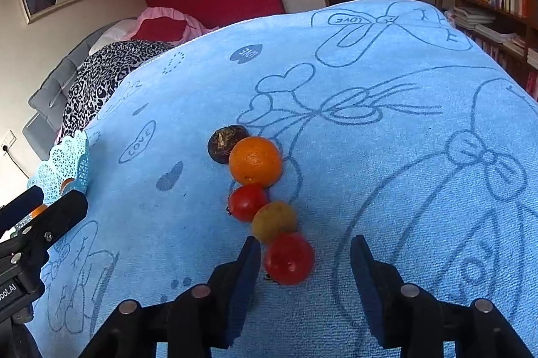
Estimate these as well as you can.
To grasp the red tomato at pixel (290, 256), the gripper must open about 0.026 m.
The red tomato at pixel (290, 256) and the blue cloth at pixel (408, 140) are 0.129 m apart.
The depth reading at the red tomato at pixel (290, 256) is 0.128 m.
